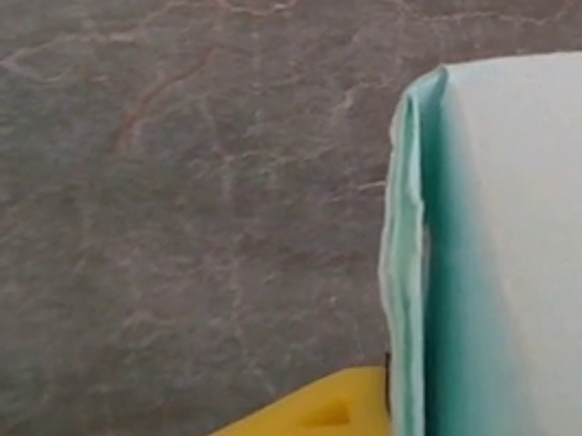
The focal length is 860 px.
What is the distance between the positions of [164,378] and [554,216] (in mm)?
117

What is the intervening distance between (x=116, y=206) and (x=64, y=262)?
0.044 feet

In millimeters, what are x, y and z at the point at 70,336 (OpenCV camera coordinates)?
(-37, 20, 158)

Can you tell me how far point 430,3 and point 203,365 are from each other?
0.097m

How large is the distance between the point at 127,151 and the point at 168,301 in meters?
0.029

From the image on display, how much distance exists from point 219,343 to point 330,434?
88 mm

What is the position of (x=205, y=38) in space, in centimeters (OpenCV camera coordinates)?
(-1.7, -3.7, 17.8)

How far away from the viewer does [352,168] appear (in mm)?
182

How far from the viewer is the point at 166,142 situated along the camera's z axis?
171 mm

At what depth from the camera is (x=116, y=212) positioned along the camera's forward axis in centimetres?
16.5

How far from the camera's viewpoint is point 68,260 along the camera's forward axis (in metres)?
0.160

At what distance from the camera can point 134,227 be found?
16.5 cm

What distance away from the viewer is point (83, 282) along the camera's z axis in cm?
16.0

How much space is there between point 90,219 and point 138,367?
0.028m

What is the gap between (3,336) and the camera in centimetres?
15.5

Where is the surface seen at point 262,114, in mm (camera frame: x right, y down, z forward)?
(-5, -21, 178)

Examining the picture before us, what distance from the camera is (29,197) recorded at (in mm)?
161

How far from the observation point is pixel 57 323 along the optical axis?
0.158 meters
